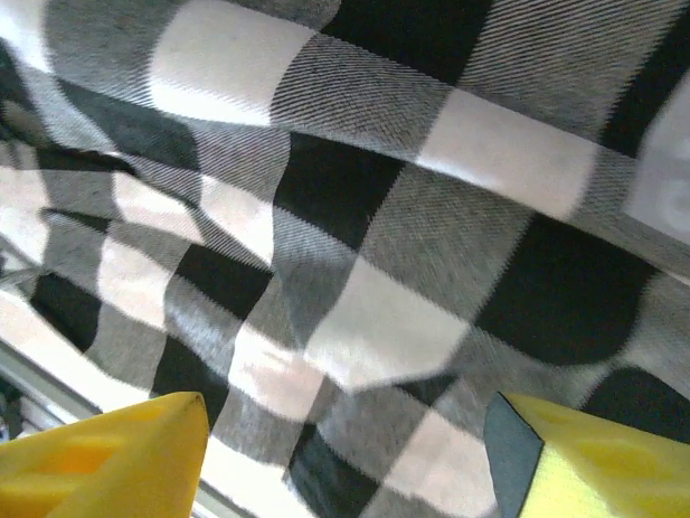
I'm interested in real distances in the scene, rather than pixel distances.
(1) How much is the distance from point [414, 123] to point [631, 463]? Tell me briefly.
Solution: Straight-line distance, point [414, 123] to point [631, 463]: 8.6 cm.
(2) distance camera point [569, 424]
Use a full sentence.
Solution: The camera depth at point [569, 424] is 7.5 cm.
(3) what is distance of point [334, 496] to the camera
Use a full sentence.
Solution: The image puts point [334, 496] at a depth of 19.1 cm.
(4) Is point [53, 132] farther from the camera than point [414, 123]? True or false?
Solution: true
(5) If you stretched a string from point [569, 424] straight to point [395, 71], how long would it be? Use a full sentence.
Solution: The distance separating point [569, 424] and point [395, 71] is roughly 8.9 cm.
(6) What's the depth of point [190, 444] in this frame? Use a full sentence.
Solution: The range from the camera to point [190, 444] is 8.5 cm.
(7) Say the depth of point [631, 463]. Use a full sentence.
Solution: Seen from the camera, point [631, 463] lies at a depth of 6.9 cm.
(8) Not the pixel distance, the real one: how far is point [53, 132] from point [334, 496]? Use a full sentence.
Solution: As the crow flies, point [53, 132] to point [334, 496] is 18.8 cm.
